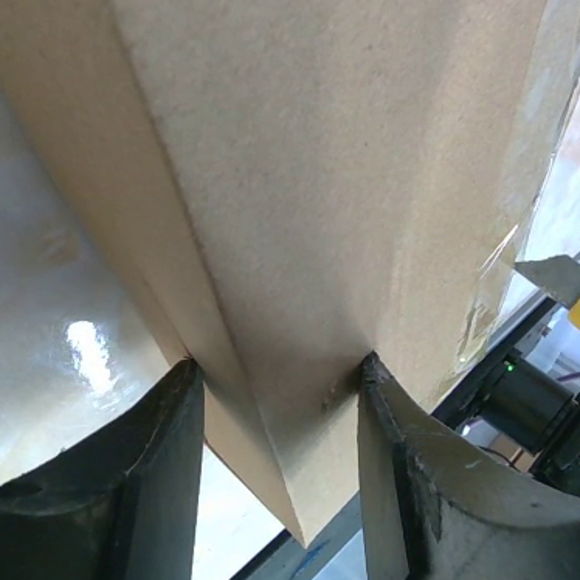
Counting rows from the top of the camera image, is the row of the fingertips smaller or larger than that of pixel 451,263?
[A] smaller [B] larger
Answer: B
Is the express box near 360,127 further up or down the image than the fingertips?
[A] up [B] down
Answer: A
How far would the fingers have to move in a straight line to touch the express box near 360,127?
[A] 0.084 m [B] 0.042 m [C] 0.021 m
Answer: A
